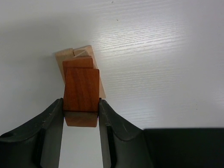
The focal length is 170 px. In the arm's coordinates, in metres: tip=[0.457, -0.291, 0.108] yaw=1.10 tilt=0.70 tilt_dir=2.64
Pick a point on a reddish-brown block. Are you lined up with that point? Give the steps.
Reddish-brown block: at (81, 88)
Going straight down, the gripper lands at: (80, 102)
Offset right in the picture ≈ 0.000 m
Offset up in the picture ≈ 0.013 m
Picture right, in the arm's axes = (cos(yaw), sin(yaw)) = (cos(1.10), sin(1.10)) = (0.454, 0.891)
Picture up, in the arm's axes = (-sin(yaw), cos(yaw)) = (-0.891, 0.454)
Move = offset right * picture right + offset up * picture up = 0.000 * (0.454, 0.891) + 0.013 * (-0.891, 0.454) = (-0.012, 0.006) m
Target = tip + move = (0.457, -0.291) + (-0.012, 0.006) = (0.445, -0.285) m
Length of the move = sqrt((-0.012)^2 + 0.006^2) = 0.013 m
Lined up (within 0.02 m)? 0.013 < 0.02, so yes
